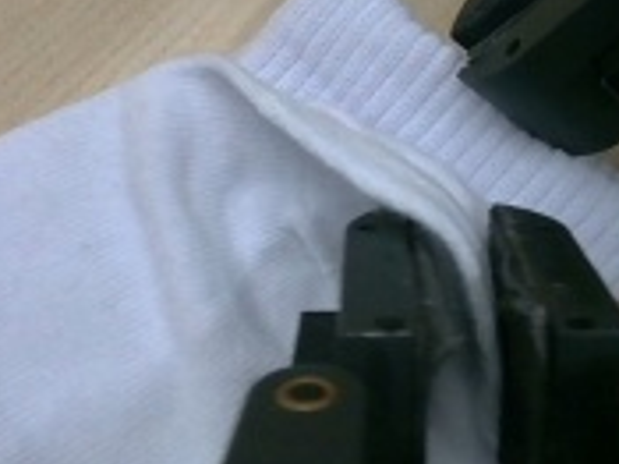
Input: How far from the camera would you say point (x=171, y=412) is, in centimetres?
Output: 9.4cm
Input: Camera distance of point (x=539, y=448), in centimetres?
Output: 7.2cm
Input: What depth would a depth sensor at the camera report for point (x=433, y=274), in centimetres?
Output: 9.3cm
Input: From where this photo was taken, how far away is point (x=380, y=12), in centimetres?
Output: 12.4cm
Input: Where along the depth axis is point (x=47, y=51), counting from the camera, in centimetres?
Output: 13.5cm
